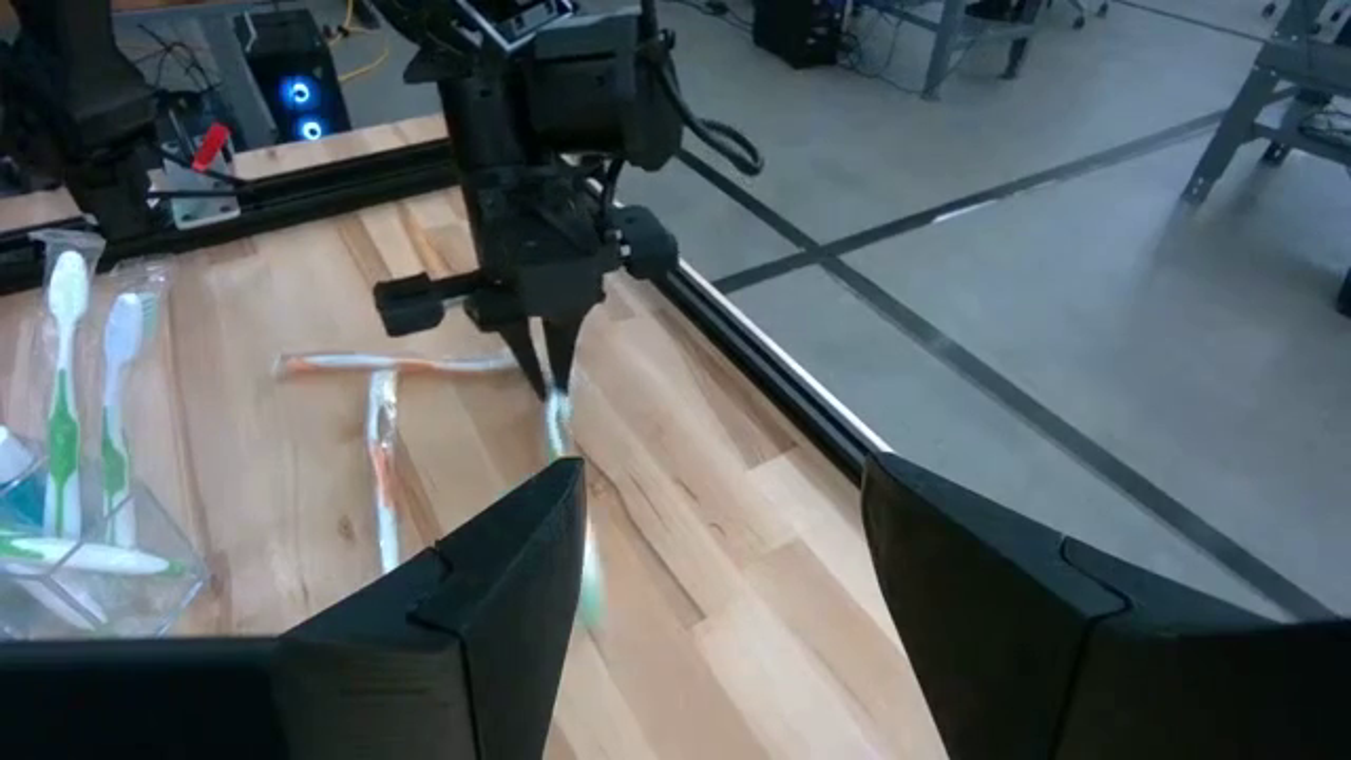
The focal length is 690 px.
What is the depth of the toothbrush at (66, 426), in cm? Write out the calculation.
Actual size ≈ 13.3 cm
Endpoints: (65, 535), (68, 252)
Apparent size = √((68 − 65)² + (535 − 252)²) = 283 px
Depth = focal length × actual size / apparent size = 690 × 13.3 / 283 = 32.4 cm
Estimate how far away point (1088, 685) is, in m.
0.062
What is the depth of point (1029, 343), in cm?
185.4
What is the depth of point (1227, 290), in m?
2.057
